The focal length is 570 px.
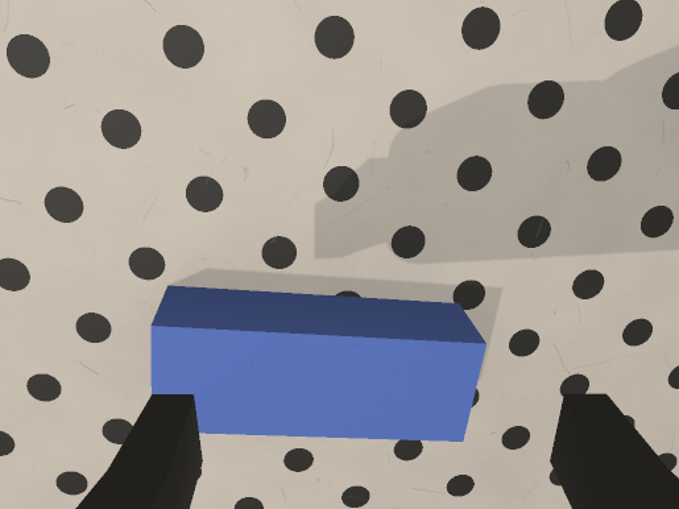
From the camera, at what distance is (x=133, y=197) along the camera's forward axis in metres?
0.195

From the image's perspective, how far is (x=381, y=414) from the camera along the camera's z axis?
0.658 ft

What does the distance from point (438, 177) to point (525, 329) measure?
0.244ft

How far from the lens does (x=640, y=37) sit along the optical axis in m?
0.195

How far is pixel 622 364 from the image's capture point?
0.795 feet

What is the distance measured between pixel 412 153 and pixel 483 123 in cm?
2.6

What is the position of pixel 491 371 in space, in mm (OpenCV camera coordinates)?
(62, 48, 237)

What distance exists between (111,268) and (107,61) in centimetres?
7.0

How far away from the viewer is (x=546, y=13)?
189 millimetres

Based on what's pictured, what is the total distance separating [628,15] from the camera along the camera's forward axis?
0.192 metres

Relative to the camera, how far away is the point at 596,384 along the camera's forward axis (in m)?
0.245

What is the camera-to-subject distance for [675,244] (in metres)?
0.224

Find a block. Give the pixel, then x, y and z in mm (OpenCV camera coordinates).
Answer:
(317, 363), at (-8, 36, 190)

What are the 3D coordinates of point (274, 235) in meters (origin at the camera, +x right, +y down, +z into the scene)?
(-0.023, -0.007, 0.206)
